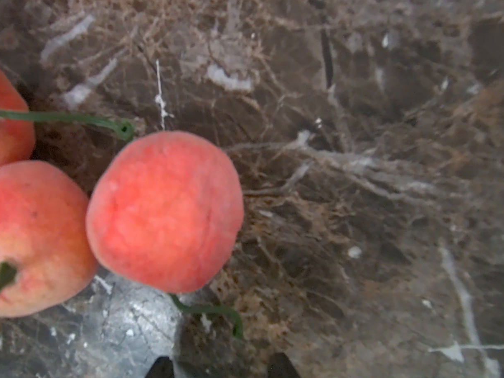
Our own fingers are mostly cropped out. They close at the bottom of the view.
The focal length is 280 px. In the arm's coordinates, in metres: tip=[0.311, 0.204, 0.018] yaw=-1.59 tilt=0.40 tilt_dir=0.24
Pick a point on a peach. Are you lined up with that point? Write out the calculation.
Peach: pixel (165, 209)
Going straight down, the gripper lands at: (224, 358)
Gap right in the image ~ -0.009 m
Gap up in the image ~ 0.054 m
Image right, in the arm's axes = (cos(yaw), sin(yaw)) = (cos(-1.59), sin(-1.59)) = (-0.019, -1.000)
Image up, in the arm's axes = (-sin(yaw), cos(yaw)) = (1.000, -0.019)
Move = gap right * image right + gap up * image up = -0.009 * (-0.019, -1.000) + 0.054 * (1.000, -0.019) = (0.054, 0.008) m
Target = tip + move = (0.311, 0.204) + (0.054, 0.008) = (0.365, 0.212) m
Distance to move = sqrt(0.054**2 + 0.008**2) = 0.055 m
Lined up (within 0.02 m)? 0.055 >= 0.02, so no
